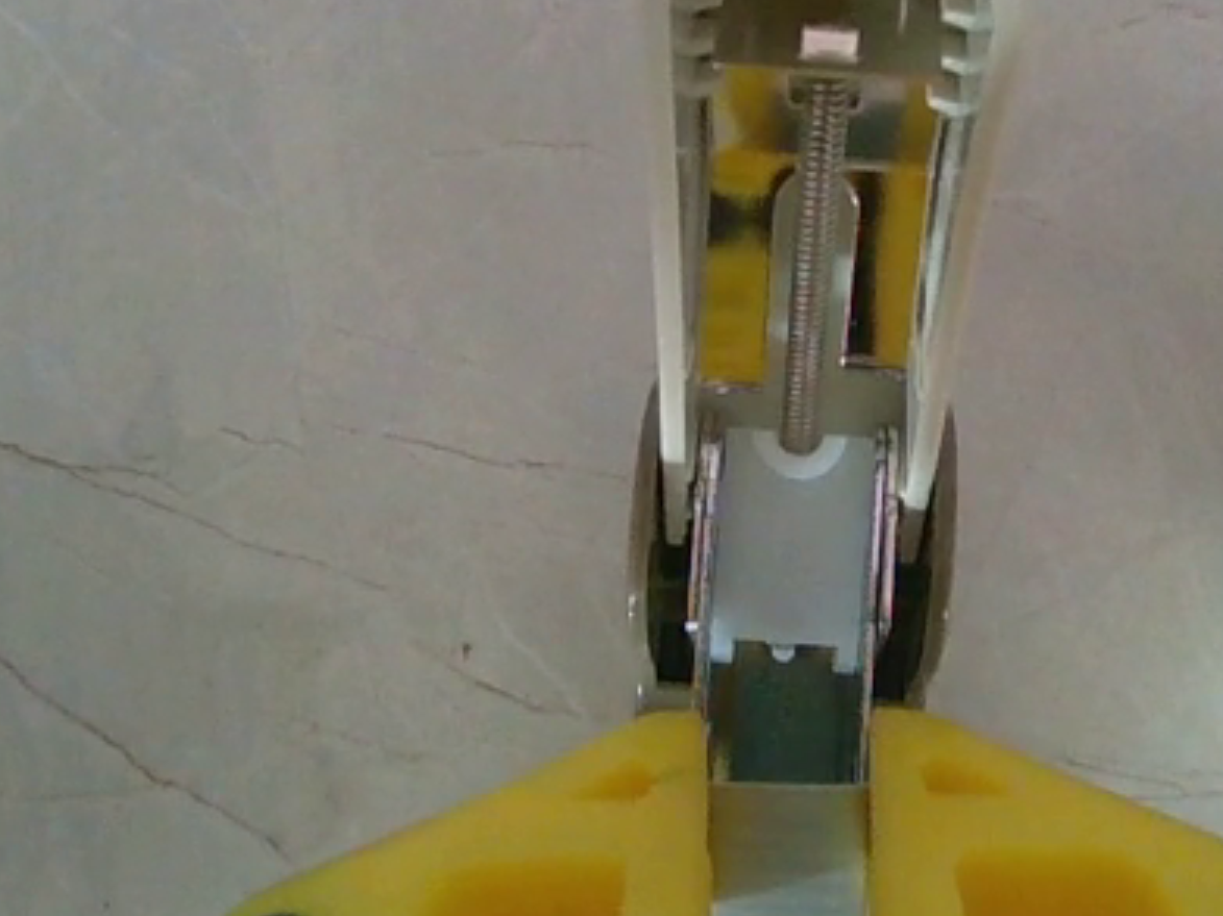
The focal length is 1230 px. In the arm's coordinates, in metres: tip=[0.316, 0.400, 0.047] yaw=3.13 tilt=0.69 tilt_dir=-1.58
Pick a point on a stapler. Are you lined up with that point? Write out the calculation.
Stapler: pixel (824, 39)
Spot straight below the gripper: (781, 772)
Error right in the image ≈ 0.003 m
Error up in the image ≈ 0.047 m
Image right, in the arm's axes = (cos(yaw), sin(yaw)) = (cos(3.13), sin(3.13)) = (-1.000, 0.012)
Image up, in the arm's axes = (-sin(yaw), cos(yaw)) = (-0.012, -1.000)
Move = error right × image right + error up × image up = 0.003 × (-1.000, 0.012) + 0.047 × (-0.012, -1.000) = (-0.004, -0.047) m
Target = tip + move = (0.316, 0.400) + (-0.004, -0.047) = (0.312, 0.353) m
Length of the move = √((-0.004)² + (-0.047)²) = 0.047 m
Lined up (within 0.02 m)? 0.047 ≥ 0.02, so no
